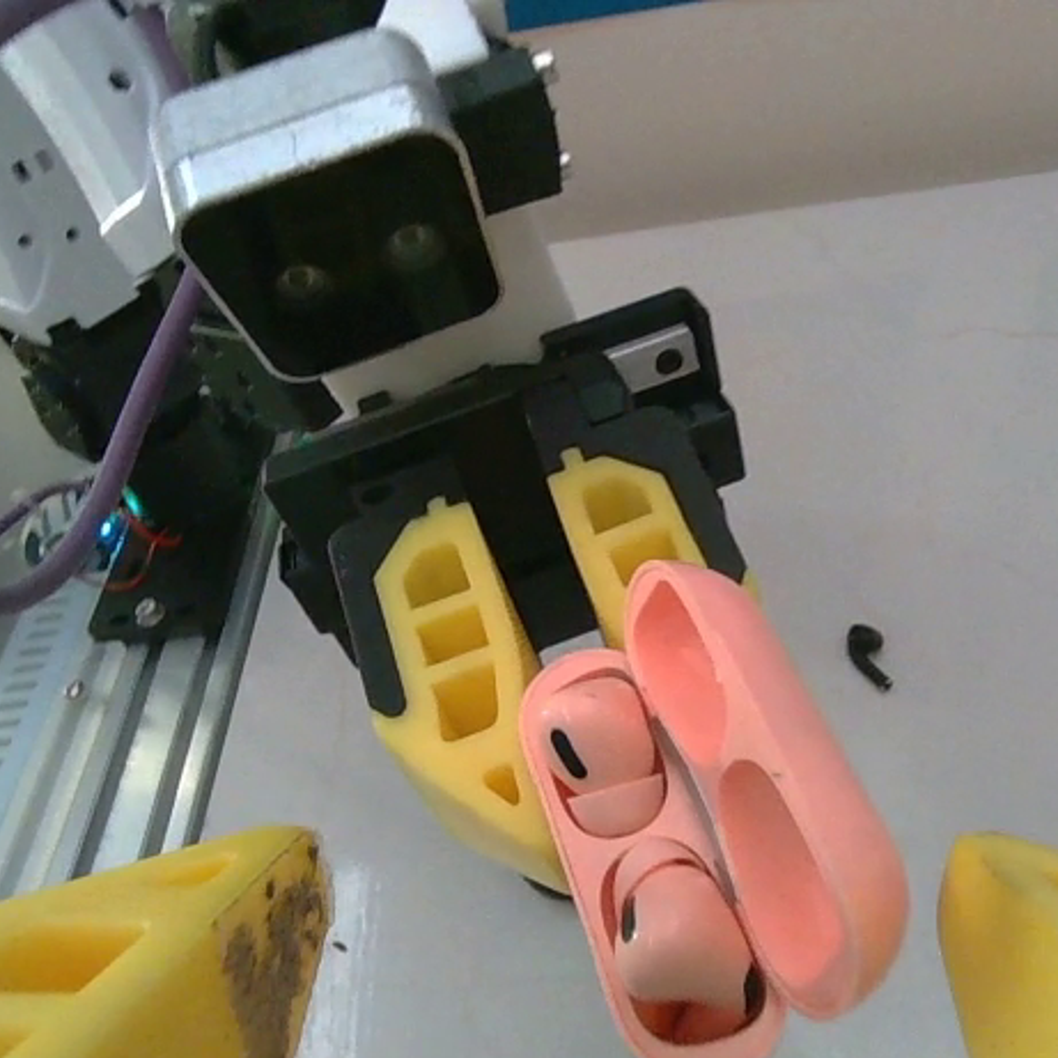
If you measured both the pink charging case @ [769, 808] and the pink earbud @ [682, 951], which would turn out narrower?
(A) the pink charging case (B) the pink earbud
B
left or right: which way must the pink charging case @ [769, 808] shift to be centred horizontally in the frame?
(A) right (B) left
B
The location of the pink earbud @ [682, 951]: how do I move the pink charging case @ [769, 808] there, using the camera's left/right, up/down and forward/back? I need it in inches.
left: 0.4 inches, then down: 0.6 inches, then back: 0.2 inches
